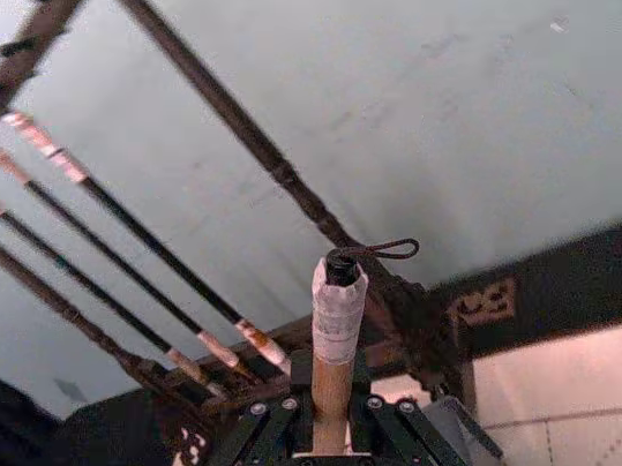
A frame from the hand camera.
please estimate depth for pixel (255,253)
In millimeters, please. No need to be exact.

463 mm

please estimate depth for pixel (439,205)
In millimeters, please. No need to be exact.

371 mm

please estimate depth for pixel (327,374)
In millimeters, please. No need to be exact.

146 mm

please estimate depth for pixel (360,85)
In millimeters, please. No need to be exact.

322 mm

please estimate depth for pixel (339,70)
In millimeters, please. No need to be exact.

319 mm

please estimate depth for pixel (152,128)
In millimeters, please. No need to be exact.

394 mm

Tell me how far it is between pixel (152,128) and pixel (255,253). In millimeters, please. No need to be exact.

155 mm

